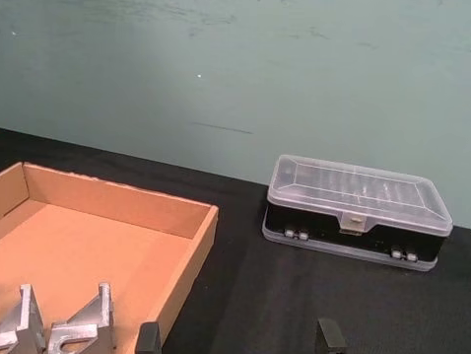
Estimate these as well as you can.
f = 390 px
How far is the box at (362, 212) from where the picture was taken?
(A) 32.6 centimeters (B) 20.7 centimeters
(A)

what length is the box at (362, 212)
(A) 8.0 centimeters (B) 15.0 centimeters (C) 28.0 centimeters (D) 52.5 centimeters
(B)

